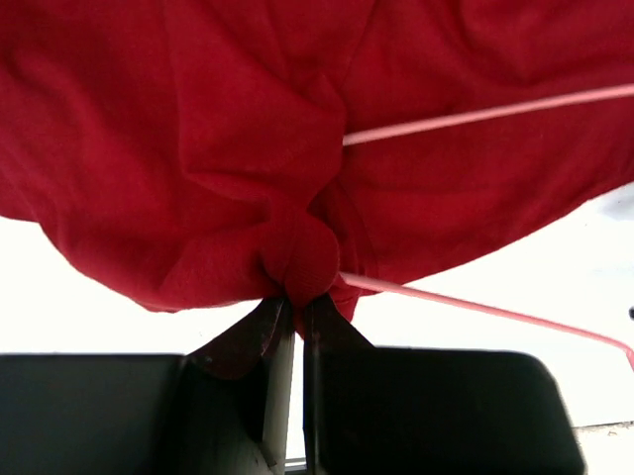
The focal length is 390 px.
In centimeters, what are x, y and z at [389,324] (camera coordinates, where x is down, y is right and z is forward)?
(5.2, 4.9, 25.0)

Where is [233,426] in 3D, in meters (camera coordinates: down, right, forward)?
(0.030, -0.013, 0.062)

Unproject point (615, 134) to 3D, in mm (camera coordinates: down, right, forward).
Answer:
(-55, 152, 192)

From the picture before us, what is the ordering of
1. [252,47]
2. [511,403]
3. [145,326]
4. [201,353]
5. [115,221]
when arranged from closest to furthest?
[511,403]
[201,353]
[252,47]
[115,221]
[145,326]

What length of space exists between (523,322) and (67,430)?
0.28m

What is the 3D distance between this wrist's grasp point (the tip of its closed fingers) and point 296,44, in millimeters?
103

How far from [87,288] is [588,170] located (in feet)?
0.92

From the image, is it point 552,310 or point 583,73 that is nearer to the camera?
point 583,73

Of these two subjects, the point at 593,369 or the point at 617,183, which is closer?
the point at 617,183

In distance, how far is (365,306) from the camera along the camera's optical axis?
0.792ft

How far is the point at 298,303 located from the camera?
13.2 cm

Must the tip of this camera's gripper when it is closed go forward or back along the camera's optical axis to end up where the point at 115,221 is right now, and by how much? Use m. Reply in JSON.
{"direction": "forward", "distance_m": 0.038}

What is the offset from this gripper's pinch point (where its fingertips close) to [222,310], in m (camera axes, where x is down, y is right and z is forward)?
(0.024, -0.051, 0.091)

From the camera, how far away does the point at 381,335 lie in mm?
255

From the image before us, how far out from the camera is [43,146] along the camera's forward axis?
0.18 metres

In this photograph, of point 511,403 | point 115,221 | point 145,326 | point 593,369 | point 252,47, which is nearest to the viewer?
point 511,403

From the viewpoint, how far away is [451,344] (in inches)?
10.37

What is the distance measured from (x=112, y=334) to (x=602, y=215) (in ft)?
0.99

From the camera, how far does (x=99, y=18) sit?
0.16 m

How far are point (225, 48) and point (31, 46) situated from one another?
3.33 inches

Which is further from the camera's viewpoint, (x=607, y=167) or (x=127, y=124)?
(x=607, y=167)

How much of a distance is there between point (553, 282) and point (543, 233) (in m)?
0.04

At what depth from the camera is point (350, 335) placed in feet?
0.30

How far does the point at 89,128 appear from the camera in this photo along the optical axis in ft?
0.58

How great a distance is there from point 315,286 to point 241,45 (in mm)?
106

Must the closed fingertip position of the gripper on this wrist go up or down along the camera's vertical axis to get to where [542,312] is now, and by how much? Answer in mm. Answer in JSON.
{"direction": "down", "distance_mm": 28}

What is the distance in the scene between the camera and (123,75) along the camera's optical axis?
0.17 meters
